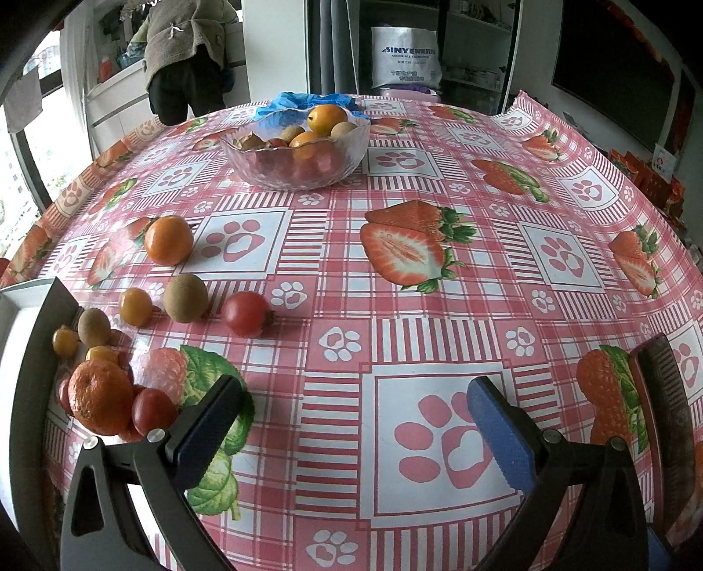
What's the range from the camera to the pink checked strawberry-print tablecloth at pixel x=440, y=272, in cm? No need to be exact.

15 centimeters

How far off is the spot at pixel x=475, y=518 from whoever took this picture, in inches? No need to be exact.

3 inches

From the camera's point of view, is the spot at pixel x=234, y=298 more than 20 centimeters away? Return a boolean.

false

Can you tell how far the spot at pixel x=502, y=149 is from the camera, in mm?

294 millimeters

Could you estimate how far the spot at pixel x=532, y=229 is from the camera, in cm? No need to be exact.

18 centimeters

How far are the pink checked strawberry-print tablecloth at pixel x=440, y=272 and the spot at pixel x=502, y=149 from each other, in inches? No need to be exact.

11 inches

